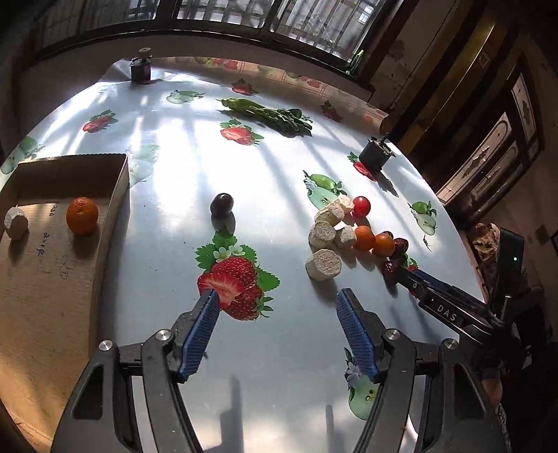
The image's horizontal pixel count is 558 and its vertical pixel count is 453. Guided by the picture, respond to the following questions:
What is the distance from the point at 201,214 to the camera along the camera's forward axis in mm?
210

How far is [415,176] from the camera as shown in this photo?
1.491 ft

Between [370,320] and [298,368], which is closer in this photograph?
[370,320]

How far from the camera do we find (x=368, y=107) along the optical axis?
1.816 feet

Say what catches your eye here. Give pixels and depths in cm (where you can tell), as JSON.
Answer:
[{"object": "orange", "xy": [82, 215]}, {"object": "table", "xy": [279, 348], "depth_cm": 16.1}, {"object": "plum", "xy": [222, 202], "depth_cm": 20.2}, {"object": "cardboard box", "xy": [118, 187], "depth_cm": 15.7}]

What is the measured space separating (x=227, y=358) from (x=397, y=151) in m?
0.644

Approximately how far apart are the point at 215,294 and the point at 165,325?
2.84 inches

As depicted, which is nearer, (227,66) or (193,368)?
(193,368)

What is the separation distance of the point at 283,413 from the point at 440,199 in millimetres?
3099

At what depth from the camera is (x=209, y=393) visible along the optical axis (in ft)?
0.398

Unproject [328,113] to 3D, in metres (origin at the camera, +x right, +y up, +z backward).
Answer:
(0.149, 0.359, -0.547)

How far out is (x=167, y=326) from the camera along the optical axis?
140 millimetres

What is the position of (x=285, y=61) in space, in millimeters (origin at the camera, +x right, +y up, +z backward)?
(38, 951, -888)

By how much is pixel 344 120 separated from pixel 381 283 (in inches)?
20.87

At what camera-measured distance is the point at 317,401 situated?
0.140 metres

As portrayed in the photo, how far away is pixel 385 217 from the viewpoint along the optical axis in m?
0.334

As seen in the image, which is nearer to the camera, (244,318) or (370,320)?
(370,320)

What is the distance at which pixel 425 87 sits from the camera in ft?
2.898
